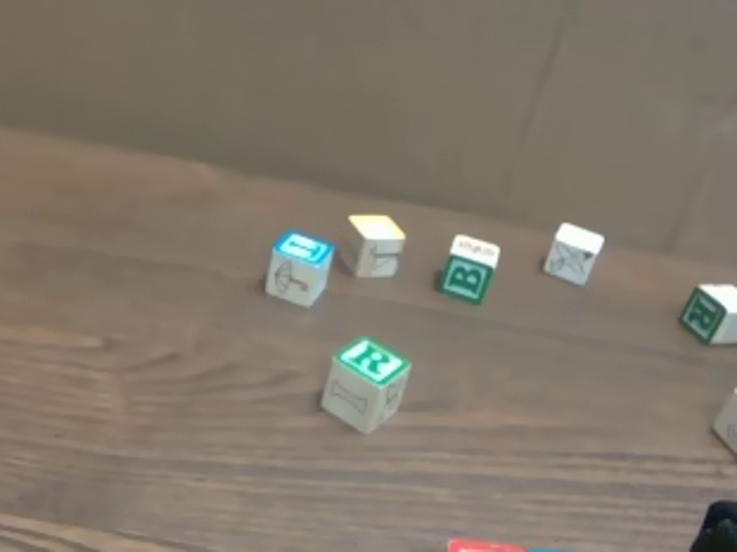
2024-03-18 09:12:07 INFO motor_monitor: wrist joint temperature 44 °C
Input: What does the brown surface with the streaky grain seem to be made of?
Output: It seems to be made of wood.
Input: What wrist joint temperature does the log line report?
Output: The log line reports a wrist joint temperature of 44 °C.
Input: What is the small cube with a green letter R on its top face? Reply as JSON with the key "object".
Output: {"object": "alphabet block"}
Input: So which is further, point (581, 185) or point (240, 247)?
Output: point (581, 185)
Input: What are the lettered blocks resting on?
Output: A brown wood-grain surface
